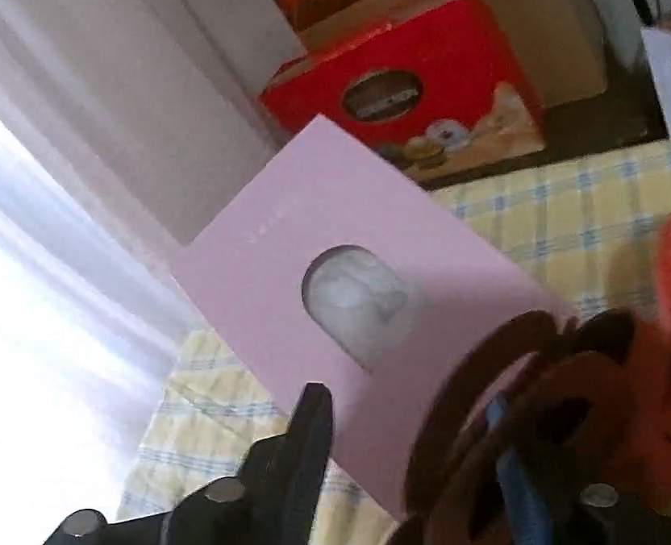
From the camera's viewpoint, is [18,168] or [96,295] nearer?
[18,168]

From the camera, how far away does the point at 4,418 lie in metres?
0.48

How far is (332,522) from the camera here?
0.786 ft

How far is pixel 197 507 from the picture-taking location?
0.07m

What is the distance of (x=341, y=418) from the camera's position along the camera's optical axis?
0.658ft

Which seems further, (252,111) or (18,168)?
(252,111)

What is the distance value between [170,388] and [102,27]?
0.39m

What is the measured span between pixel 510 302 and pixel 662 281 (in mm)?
67

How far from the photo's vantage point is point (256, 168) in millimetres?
602

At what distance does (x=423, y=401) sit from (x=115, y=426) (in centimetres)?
53.4

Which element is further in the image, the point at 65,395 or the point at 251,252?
the point at 65,395

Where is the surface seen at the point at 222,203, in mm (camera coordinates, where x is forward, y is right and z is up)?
(585, -138, 82)

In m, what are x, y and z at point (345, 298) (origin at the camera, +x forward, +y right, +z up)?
(0.219, 0.004, -0.012)

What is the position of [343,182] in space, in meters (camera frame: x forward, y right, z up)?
(0.235, 0.003, 0.043)

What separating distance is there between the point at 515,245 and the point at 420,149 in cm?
40.4

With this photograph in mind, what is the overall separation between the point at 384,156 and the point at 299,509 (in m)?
0.64

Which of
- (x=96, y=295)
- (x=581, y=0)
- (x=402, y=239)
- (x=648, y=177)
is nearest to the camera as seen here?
(x=402, y=239)

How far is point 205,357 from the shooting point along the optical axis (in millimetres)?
439

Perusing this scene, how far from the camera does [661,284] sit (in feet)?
0.45

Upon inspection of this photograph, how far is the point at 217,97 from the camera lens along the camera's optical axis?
21.63 inches

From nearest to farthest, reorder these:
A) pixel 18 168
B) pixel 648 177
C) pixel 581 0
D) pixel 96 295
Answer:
pixel 648 177
pixel 18 168
pixel 96 295
pixel 581 0

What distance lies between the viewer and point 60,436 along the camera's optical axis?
53.6cm

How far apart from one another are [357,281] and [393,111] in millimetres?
459
